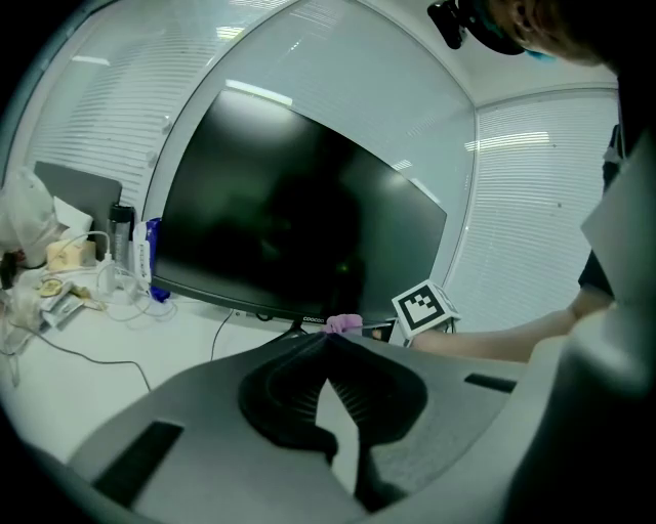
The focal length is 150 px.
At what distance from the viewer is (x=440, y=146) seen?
53.7cm

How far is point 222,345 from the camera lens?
0.259 meters

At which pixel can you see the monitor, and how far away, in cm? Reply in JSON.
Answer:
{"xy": [298, 225], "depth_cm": 25.5}

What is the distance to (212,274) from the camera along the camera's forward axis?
8.65 inches

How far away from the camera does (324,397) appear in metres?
0.234

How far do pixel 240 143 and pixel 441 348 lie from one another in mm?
426

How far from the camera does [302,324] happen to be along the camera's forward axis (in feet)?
1.362

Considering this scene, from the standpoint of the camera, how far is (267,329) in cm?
36.1

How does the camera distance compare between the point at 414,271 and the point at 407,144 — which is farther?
the point at 407,144

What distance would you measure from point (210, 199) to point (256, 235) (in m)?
0.096

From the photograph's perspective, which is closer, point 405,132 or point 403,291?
point 403,291

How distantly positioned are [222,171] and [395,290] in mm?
428

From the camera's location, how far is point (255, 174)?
0.214m

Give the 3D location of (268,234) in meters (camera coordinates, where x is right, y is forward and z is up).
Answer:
(-0.100, 0.241, 0.043)

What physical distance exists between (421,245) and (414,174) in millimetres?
349

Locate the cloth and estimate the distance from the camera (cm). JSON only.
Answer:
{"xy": [343, 323], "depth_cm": 28.5}

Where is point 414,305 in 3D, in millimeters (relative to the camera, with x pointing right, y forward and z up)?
(120, 197, -63)

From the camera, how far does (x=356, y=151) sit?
262 millimetres

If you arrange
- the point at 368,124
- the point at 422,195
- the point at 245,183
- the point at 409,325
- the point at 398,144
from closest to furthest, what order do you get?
the point at 409,325 → the point at 245,183 → the point at 422,195 → the point at 368,124 → the point at 398,144
